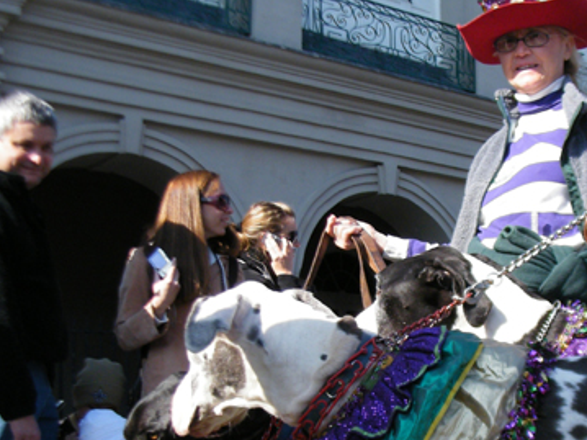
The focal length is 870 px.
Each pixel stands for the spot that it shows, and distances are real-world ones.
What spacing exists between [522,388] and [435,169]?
9.73 metres

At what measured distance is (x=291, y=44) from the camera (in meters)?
10.7

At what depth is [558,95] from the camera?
3272 millimetres

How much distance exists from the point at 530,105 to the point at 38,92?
23.3 ft

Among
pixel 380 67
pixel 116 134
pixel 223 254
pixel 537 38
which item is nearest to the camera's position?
pixel 537 38

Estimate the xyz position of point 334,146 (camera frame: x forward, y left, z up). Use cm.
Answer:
(1090, -52, 90)

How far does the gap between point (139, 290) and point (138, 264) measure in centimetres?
14

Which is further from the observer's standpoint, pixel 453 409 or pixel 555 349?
pixel 555 349

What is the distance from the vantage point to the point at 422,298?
9.22 feet

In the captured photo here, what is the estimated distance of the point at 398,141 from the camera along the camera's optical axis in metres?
11.4

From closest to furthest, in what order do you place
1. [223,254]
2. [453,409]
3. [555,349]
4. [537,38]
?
1. [453,409]
2. [555,349]
3. [537,38]
4. [223,254]

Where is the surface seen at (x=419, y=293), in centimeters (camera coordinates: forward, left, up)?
(281, -41, -24)

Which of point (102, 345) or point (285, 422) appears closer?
point (285, 422)

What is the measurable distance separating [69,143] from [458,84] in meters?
5.43

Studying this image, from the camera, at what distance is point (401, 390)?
205cm

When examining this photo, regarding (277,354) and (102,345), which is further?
(102,345)

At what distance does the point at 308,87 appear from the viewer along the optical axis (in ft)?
35.2

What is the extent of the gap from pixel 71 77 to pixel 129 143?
2.81ft

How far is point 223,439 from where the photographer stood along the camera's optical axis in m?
2.27

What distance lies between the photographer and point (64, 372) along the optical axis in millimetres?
11856

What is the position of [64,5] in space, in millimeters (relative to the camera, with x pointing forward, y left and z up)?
(9469, 2257, 2133)

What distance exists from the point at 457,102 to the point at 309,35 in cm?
219

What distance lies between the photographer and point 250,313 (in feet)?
7.05
